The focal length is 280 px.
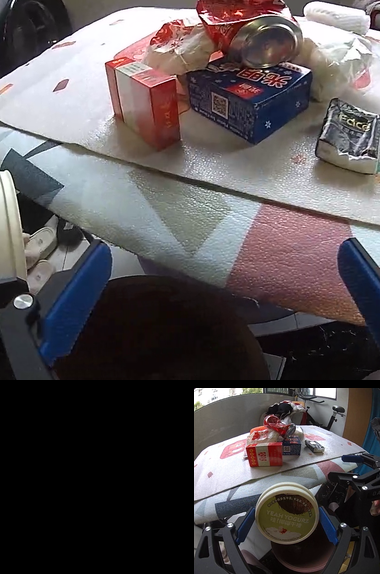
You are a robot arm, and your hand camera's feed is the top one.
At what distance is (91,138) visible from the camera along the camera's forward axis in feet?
0.839

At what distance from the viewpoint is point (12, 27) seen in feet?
2.269

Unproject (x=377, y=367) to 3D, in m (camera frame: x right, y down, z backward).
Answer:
(0.388, 0.409, -0.427)

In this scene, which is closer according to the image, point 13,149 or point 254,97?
point 254,97

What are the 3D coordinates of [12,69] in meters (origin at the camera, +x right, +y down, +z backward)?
(-0.608, -0.375, -0.743)

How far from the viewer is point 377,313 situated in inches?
2.77

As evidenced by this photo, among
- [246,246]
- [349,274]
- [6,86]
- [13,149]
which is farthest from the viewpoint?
[6,86]

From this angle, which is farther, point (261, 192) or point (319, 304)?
point (261, 192)

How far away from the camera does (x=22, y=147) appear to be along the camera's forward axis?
0.897ft

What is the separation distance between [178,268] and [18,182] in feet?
0.619

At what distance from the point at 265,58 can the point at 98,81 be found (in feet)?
0.770

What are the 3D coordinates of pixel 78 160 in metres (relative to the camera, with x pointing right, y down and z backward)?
(-0.101, -0.025, -0.240)

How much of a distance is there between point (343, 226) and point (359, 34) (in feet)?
1.285

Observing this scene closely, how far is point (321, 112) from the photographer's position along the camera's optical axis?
0.766 ft

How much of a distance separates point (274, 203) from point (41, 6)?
1194mm

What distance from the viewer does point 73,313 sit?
84mm

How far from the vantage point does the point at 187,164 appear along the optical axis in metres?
0.212

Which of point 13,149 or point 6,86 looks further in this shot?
point 6,86

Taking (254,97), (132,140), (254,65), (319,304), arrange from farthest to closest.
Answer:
(132,140)
(254,65)
(254,97)
(319,304)

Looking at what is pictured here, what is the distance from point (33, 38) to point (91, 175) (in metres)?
1.076

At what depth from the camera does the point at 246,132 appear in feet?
0.700

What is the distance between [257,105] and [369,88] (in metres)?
0.175

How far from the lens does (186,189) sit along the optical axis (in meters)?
0.198
